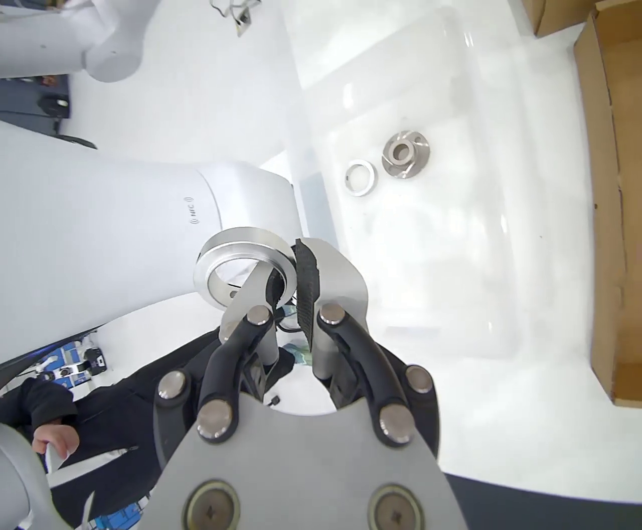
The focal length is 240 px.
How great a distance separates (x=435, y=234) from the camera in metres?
0.295

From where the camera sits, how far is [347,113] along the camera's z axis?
33.5 centimetres

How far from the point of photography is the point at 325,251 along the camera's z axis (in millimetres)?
113

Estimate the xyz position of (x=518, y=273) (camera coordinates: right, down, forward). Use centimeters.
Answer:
(22.8, 2.0, 25.0)

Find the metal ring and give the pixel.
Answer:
[236, 238]

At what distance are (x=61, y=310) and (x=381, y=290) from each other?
36.6cm

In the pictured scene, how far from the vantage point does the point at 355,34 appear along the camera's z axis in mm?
309

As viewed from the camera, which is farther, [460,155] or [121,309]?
[121,309]

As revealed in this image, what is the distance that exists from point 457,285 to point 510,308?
6.0cm

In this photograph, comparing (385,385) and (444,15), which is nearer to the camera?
(385,385)

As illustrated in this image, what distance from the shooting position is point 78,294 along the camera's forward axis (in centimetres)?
23.5

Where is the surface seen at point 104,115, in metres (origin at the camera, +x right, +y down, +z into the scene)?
(-2.225, -1.508, 2.491)

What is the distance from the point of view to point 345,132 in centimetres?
34.1

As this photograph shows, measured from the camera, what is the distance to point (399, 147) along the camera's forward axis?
0.939 feet

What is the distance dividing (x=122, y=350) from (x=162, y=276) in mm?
3904

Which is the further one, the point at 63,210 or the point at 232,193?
the point at 232,193

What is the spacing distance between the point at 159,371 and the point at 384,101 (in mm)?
947

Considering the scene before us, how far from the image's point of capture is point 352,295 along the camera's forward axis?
0.098 meters
